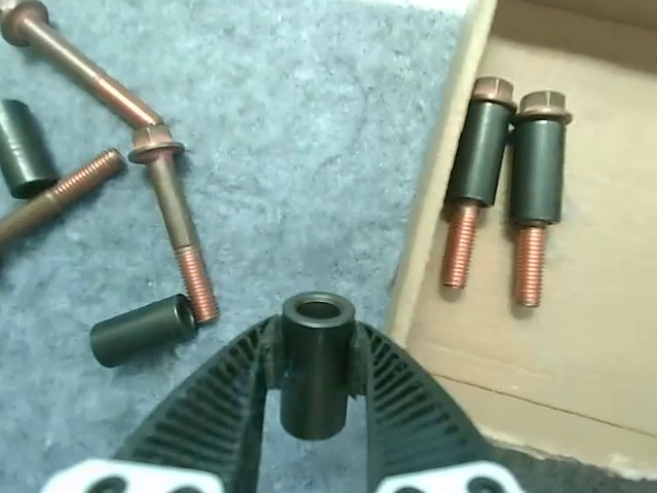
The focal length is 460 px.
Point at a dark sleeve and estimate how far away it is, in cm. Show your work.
Pixel: (313, 384)
Edge pixels: (309, 440), (320, 292)
Apparent span = sqrt((320 - 309)^2 + (440 - 292)^2) = 148 px
Actual span: about 3.8 cm
Depth = focal length * actual span / apparent span = 460 * 3.8 / 148 = 11.8 cm
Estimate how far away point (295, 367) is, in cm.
11.2
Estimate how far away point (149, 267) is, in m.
0.184
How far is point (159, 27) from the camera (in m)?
0.190
